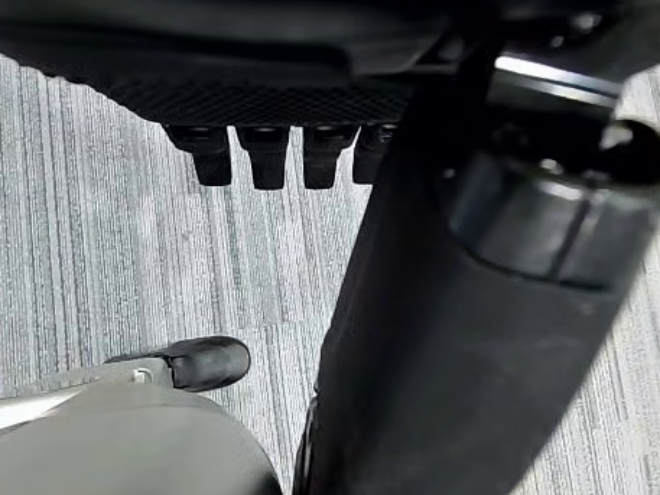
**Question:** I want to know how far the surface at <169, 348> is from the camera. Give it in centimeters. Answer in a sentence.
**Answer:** From where the picture was taken, the surface at <169, 348> is about 56.4 centimeters away.

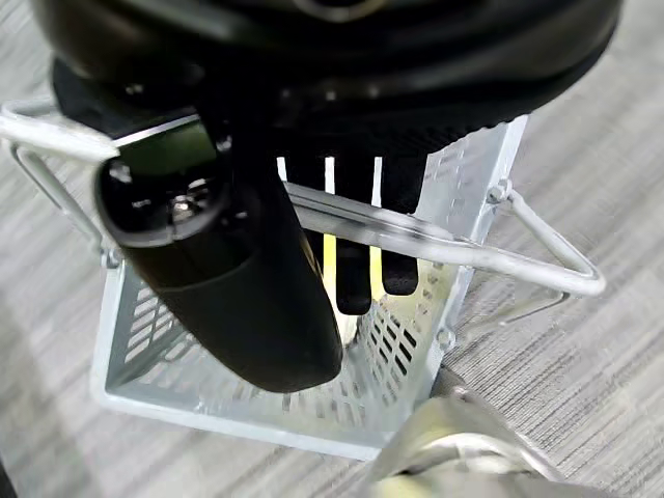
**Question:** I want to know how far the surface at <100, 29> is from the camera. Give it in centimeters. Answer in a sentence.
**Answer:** From where the picture was taken, the surface at <100, 29> is about 4.6 centimeters away.

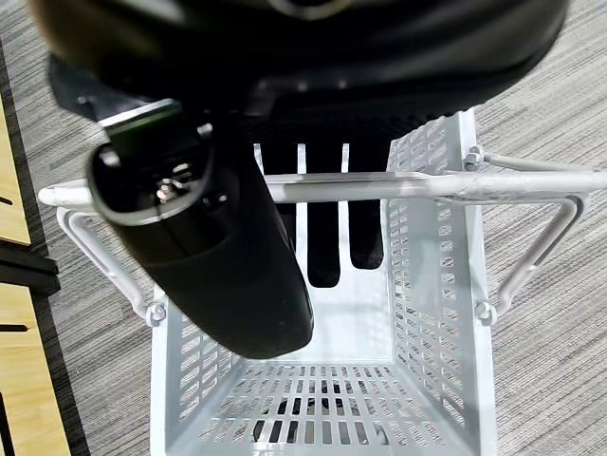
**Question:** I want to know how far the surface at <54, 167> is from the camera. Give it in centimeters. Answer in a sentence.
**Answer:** From where the picture was taken, the surface at <54, 167> is about 91.2 centimeters away.

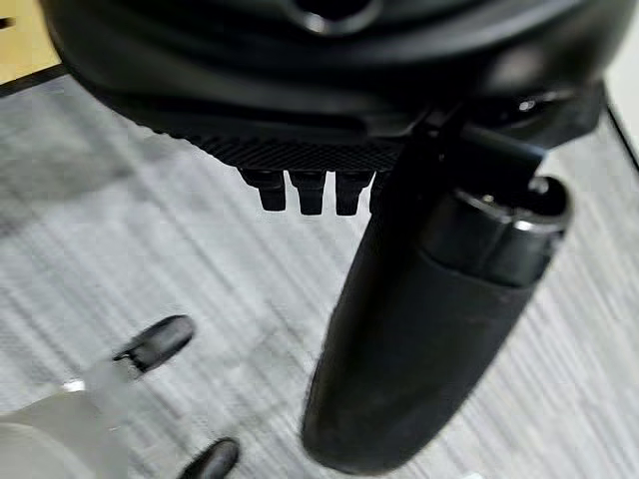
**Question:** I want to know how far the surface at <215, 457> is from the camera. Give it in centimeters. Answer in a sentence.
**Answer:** From where the picture was taken, the surface at <215, 457> is about 61.1 centimeters away.

